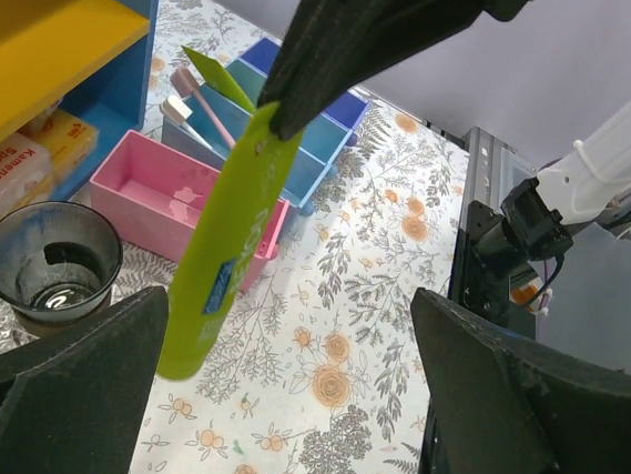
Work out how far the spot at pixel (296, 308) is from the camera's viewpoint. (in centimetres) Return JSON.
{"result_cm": 45.6}
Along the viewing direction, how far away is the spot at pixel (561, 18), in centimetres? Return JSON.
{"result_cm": 64.3}
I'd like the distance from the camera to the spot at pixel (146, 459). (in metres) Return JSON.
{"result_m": 0.329}
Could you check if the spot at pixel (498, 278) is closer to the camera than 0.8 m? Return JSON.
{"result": true}
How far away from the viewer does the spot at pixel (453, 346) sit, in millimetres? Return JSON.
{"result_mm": 115}
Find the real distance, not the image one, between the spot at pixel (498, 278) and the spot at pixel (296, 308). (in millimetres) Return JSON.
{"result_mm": 302}
